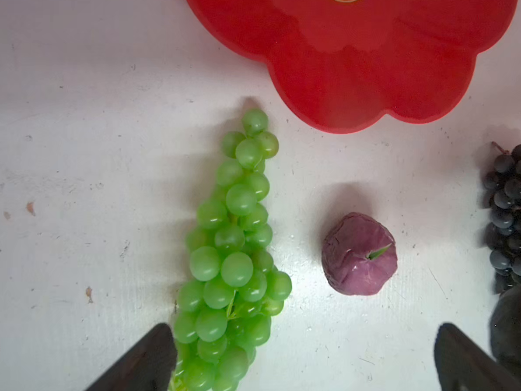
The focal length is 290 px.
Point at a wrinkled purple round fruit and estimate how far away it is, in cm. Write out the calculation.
Position in the image: (358, 248)
Edges: (332, 286), (384, 227)
Apparent span = √((384 - 332)² + (286 - 227)²) = 79 px
True span ≈ 5.6 cm
Distance = focal length · true span / apparent span = 290 · 5.6 / 79 = 20.6 cm
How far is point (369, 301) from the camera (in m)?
0.277
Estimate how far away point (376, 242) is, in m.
0.211
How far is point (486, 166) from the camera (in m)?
0.303
